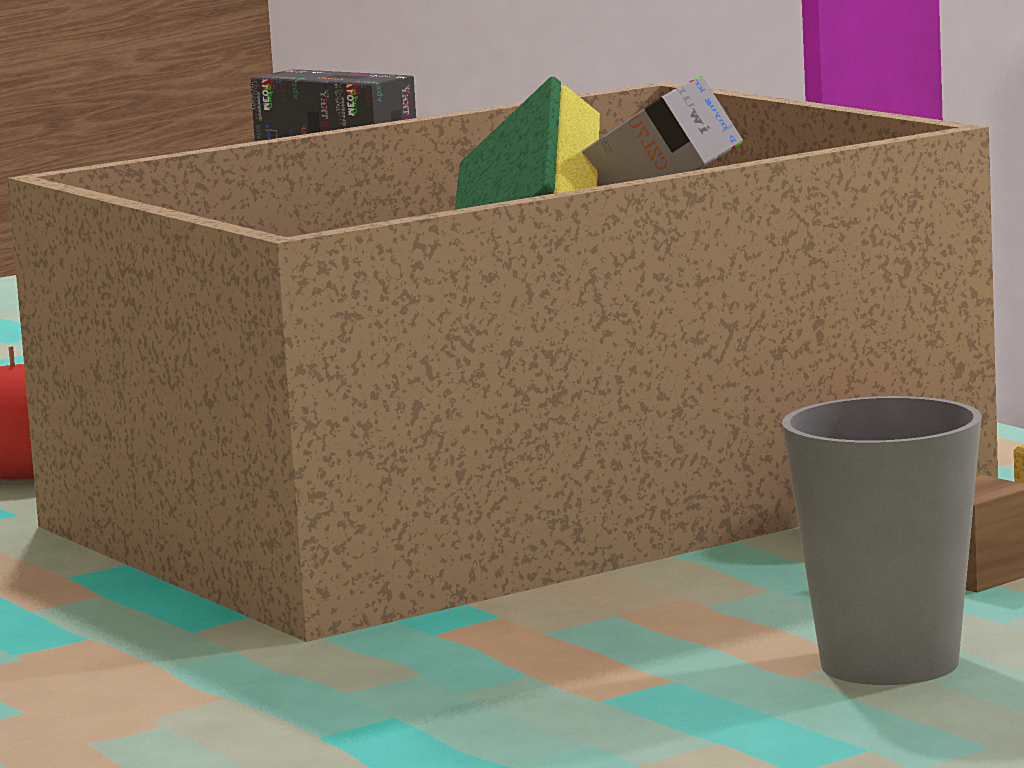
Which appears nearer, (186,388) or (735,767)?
(735,767)

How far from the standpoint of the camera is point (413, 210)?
1749 millimetres

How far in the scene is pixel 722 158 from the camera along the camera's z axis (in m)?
1.78

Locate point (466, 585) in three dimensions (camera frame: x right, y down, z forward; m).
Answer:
(-0.020, 0.087, 1.498)

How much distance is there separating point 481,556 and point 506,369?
0.268 ft

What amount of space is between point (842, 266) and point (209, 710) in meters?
0.39

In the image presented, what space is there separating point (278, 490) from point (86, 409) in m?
0.18

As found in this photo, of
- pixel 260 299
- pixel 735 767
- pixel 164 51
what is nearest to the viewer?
pixel 735 767

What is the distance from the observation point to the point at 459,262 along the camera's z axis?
4.824 feet

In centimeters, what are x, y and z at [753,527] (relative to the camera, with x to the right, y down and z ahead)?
(11.0, 6.5, 157.9)

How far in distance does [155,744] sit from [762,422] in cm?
36.6

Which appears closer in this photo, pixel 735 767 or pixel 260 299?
pixel 735 767

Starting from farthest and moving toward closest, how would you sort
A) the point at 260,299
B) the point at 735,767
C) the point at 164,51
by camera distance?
the point at 164,51, the point at 260,299, the point at 735,767

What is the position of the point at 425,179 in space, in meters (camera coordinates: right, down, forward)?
(-0.044, -0.103, 1.750)

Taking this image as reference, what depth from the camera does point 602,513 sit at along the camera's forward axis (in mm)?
1531

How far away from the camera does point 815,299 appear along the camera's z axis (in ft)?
5.18

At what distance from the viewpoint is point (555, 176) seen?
158.4cm

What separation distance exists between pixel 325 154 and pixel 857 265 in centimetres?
28.7

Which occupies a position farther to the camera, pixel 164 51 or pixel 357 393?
pixel 164 51

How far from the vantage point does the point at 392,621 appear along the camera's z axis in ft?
4.86

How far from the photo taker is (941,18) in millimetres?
5171

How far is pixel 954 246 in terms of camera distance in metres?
1.62

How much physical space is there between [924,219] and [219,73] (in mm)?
4346
